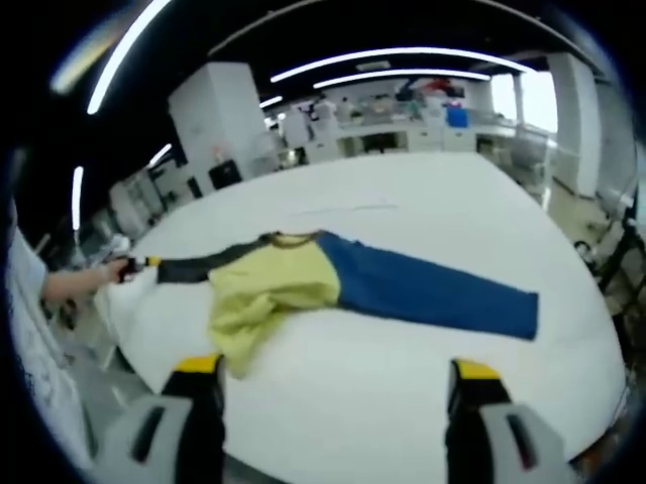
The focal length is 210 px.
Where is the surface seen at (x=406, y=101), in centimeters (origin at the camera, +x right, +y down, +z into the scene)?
(211.7, -457.6, 453.1)

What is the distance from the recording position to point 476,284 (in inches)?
10.56

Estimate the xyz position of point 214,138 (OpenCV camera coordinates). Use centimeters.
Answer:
(-163.6, -170.0, 225.1)

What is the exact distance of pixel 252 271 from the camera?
1.394ft

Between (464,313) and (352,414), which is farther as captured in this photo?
(464,313)

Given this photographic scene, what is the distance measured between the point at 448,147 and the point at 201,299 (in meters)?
2.481

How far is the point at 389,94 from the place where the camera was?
4748 millimetres

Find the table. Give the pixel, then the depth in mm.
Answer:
(404, 343), 240 mm

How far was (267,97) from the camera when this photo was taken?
438.5 centimetres

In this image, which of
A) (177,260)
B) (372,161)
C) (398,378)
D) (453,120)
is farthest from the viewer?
(453,120)

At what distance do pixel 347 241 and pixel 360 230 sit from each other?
5.3 cm

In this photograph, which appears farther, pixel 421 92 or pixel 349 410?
pixel 421 92

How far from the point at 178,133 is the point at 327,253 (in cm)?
359.5

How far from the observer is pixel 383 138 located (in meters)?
2.860

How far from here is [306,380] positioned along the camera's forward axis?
0.231 meters

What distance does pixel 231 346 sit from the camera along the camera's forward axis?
23.7cm

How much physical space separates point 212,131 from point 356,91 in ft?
16.306

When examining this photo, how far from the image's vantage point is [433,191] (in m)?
0.533
